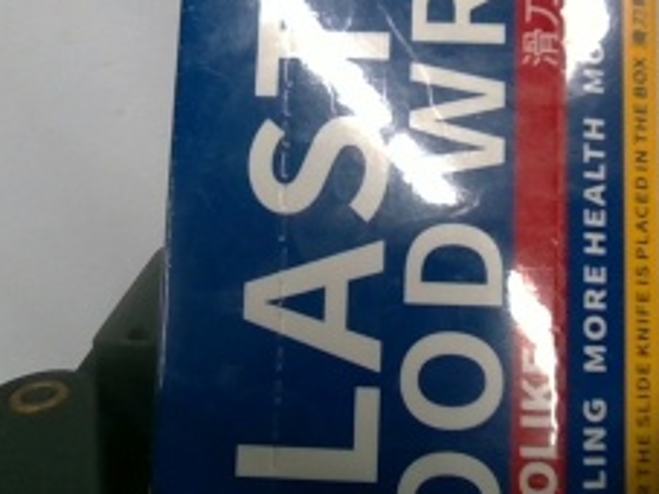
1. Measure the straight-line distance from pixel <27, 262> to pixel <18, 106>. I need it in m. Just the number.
0.041
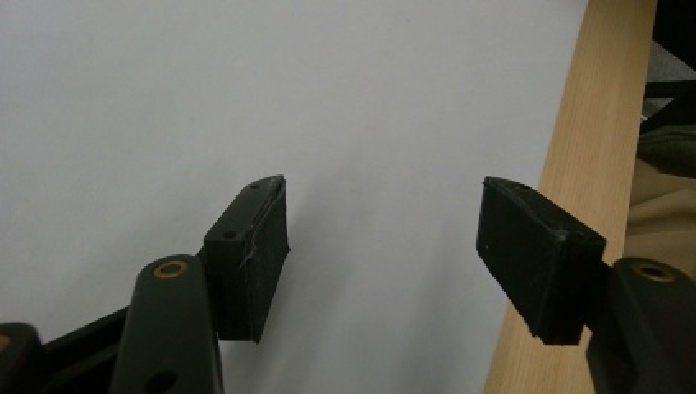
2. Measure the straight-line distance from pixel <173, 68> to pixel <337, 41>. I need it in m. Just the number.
0.075
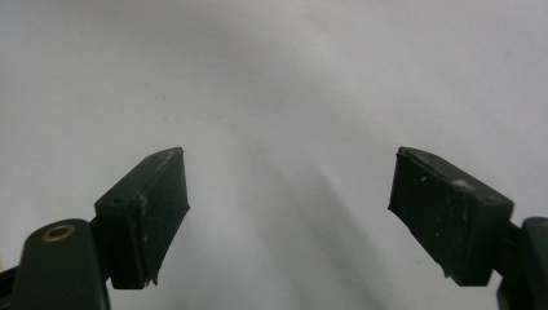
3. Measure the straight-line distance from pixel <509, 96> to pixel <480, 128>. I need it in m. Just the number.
0.031
